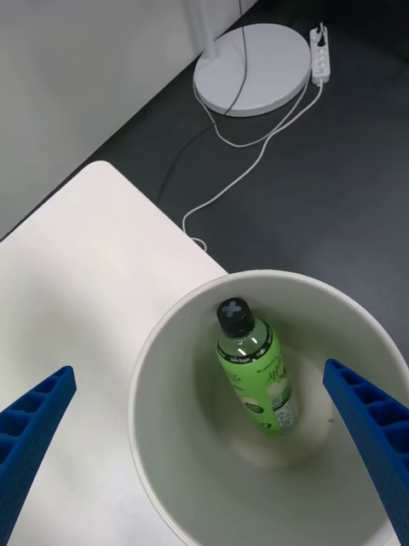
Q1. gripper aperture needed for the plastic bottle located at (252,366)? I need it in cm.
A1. 6

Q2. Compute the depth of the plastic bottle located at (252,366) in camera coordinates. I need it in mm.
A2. 306

